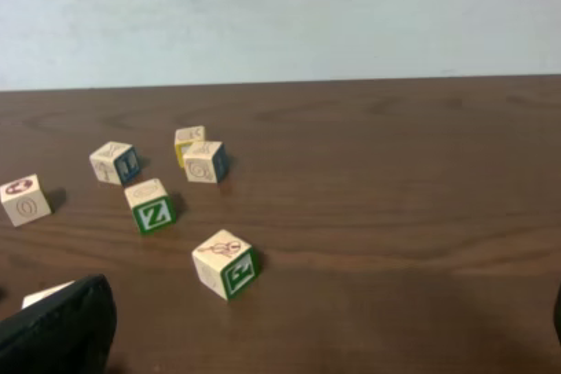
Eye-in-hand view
For the shortest reach from an image edge to the green-edged block near [154, 212], should the arm enter from the right or left edge?
Left

If the green-edged block near [154, 212] and the whitish block near [22, 198] swapped places, would the green-edged block near [154, 212] end up farther right in the picture?
No

Would a gripper nudging the whitish block near [22, 198] straight to the image's vertical midline push it left or right?
Right

Which gripper side, left or right, should face the pale yellow block near [187, 135] for a sideways push, as the camera sees it?
Left

Measuring distance in pixels from the image's bottom edge, which of the green-edged block near [154, 212] or the pale yellow block near [187, 135] is farther?
The pale yellow block

